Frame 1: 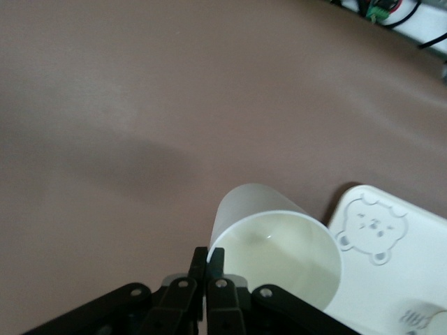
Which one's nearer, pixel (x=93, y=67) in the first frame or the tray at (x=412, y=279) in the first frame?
Pixel (x=93, y=67) in the first frame.
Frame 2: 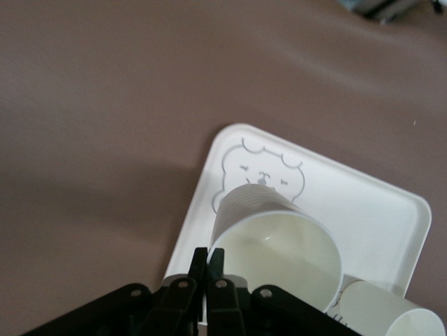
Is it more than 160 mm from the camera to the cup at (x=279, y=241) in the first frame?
Yes.
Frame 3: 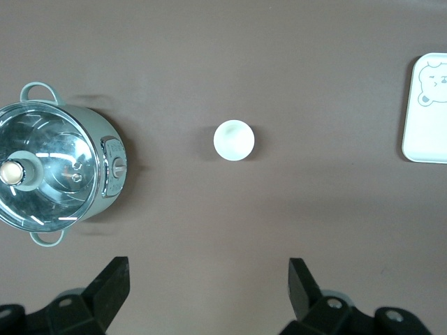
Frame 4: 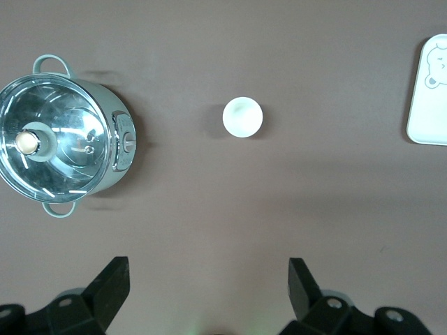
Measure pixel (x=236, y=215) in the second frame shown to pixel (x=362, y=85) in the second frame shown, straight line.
271 mm.
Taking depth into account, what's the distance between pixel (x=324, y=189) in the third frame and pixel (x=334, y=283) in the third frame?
224 mm.
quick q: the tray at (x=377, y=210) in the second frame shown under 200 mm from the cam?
No.
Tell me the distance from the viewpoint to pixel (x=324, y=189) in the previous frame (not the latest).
598 mm.
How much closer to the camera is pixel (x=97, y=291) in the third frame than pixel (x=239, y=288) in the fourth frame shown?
557 mm.
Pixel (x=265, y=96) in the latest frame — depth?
595 mm.
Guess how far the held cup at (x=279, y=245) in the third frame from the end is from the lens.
210 mm.
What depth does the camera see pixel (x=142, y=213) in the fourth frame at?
658 mm.
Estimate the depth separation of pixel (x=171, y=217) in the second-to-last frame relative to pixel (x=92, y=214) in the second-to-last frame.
83 mm.
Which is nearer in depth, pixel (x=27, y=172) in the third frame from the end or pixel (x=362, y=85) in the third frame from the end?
Pixel (x=27, y=172) in the third frame from the end.
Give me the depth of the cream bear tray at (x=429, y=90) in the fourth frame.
567 mm.
